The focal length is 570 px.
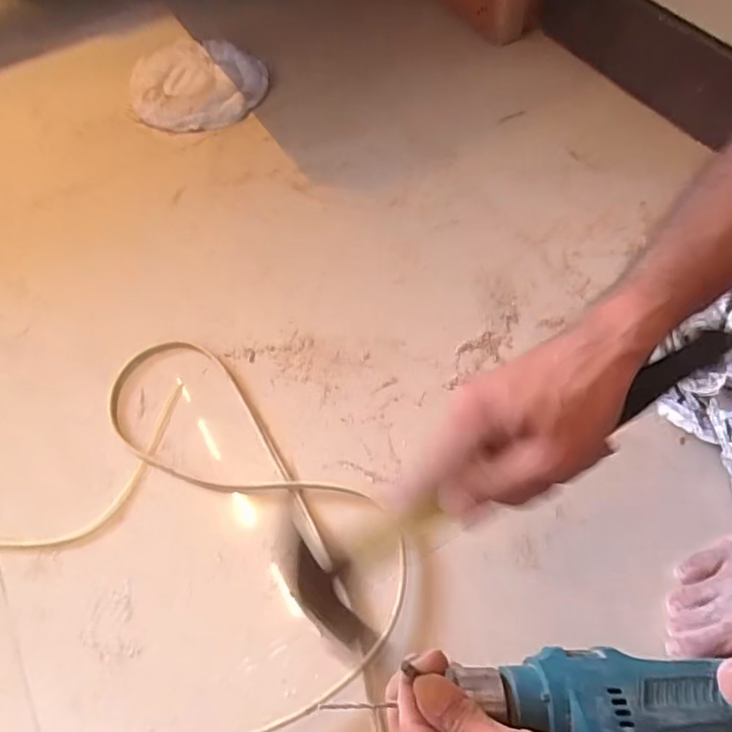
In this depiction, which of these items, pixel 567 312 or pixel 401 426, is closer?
pixel 401 426

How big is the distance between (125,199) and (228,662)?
541mm

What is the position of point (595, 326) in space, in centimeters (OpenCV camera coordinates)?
(12.2, -2.1, 30.2)

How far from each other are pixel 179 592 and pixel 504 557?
0.890ft

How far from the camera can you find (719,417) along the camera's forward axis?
1.509 feet

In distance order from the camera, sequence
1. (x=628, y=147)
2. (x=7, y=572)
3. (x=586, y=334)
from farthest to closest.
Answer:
(x=628, y=147)
(x=7, y=572)
(x=586, y=334)

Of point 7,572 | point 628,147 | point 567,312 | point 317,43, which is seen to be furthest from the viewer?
point 317,43

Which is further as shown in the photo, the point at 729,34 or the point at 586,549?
the point at 729,34

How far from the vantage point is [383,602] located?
0.453 meters

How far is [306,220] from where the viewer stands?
661mm

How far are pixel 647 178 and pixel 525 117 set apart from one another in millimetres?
174

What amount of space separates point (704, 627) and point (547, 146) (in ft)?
1.832

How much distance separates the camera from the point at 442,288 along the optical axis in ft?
2.055

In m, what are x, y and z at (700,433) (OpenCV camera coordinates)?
(0.286, 0.057, 0.483)

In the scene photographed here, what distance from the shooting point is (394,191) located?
0.682 meters

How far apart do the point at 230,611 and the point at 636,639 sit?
0.319 metres

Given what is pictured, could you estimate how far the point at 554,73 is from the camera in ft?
2.564

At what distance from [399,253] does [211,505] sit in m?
0.336

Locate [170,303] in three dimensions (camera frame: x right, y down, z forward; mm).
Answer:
(-220, -70, 635)

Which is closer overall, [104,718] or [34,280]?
[104,718]

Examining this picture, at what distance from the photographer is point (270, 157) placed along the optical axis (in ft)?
2.378

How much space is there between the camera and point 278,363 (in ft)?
1.872

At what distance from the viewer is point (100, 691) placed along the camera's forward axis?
1.410ft
